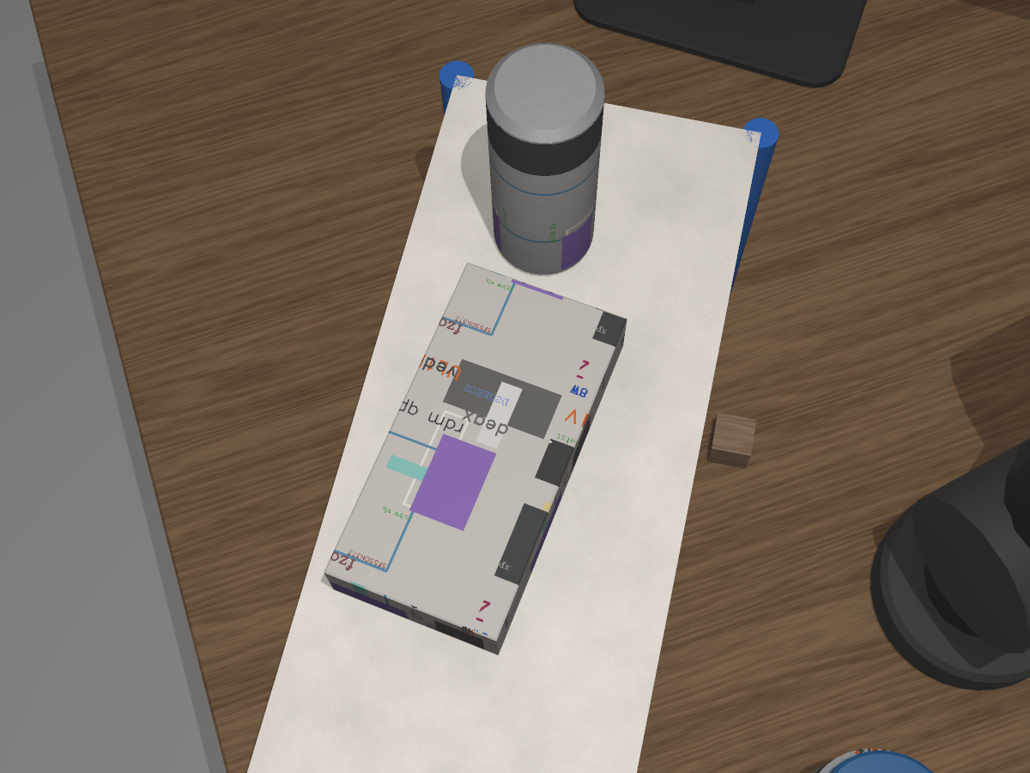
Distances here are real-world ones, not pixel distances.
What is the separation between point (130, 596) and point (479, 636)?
1287 millimetres

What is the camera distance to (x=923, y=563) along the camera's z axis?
2.785 feet

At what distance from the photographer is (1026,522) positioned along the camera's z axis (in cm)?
67.6

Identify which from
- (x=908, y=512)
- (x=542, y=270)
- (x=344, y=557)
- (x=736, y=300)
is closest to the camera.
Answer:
(x=344, y=557)

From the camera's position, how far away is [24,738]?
1.709 meters

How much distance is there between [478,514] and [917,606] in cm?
35.7

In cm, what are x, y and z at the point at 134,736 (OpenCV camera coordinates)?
(-48.8, 44.8, 170.8)

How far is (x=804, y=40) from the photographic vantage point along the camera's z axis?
40.63 inches

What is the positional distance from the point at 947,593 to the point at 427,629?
322 millimetres

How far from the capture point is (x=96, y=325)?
192.9cm

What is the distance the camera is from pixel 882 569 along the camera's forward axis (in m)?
0.851

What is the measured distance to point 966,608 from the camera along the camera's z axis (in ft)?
2.472

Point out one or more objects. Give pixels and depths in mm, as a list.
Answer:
- block [731,440]: 891 mm
- box [478,458]: 629 mm

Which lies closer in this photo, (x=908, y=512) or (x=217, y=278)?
(x=908, y=512)

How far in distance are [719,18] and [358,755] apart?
2.192 feet

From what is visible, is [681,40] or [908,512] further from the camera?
[681,40]

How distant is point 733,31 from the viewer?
1.036m

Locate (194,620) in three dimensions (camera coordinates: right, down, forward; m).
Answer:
(-0.211, 0.154, 0.878)
